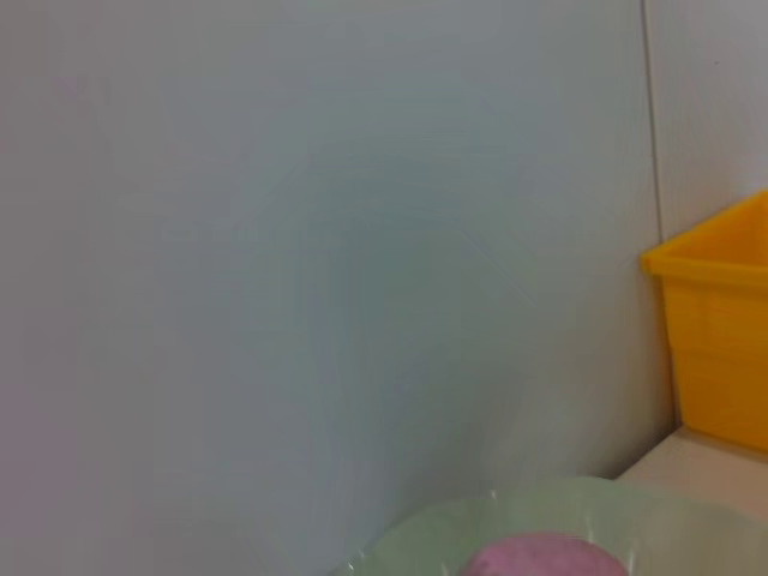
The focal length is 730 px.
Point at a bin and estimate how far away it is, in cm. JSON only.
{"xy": [711, 269], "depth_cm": 39.9}
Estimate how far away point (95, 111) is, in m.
0.231
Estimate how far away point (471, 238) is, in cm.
34.5
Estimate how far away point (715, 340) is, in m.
0.422
